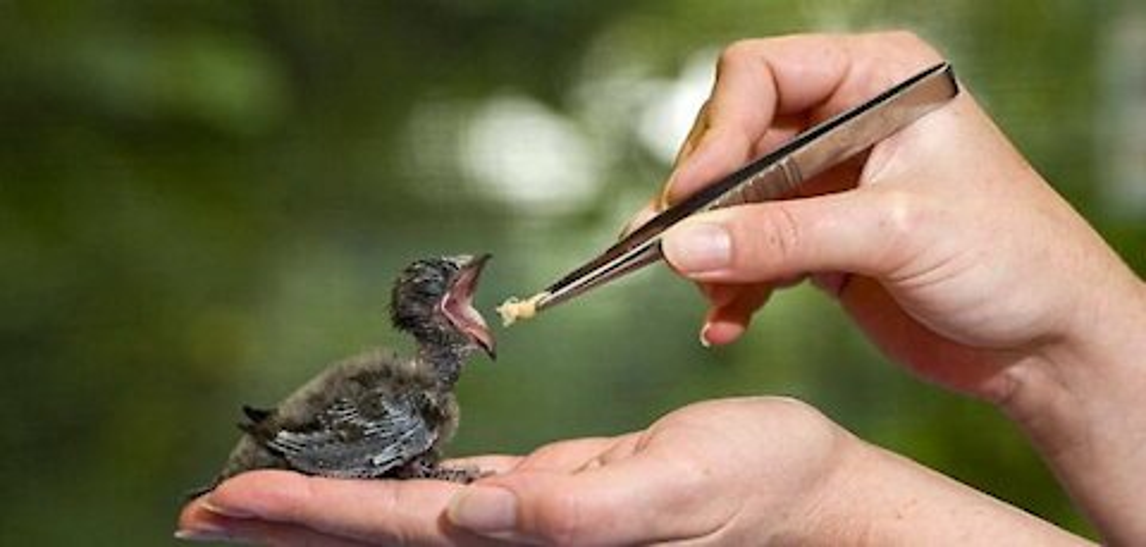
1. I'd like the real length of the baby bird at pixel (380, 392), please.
9.8 centimetres
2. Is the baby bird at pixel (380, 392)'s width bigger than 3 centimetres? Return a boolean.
true
